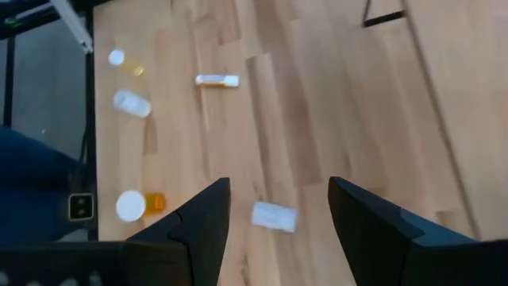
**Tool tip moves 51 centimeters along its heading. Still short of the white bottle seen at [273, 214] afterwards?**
No.

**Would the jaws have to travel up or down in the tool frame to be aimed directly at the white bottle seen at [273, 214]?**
Down.

